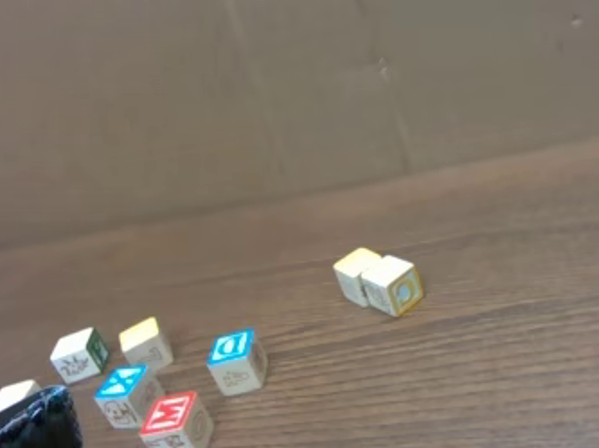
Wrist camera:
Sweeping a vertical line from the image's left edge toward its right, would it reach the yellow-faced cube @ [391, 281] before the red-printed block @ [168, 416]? no
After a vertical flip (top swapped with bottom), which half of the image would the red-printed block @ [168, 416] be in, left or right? left
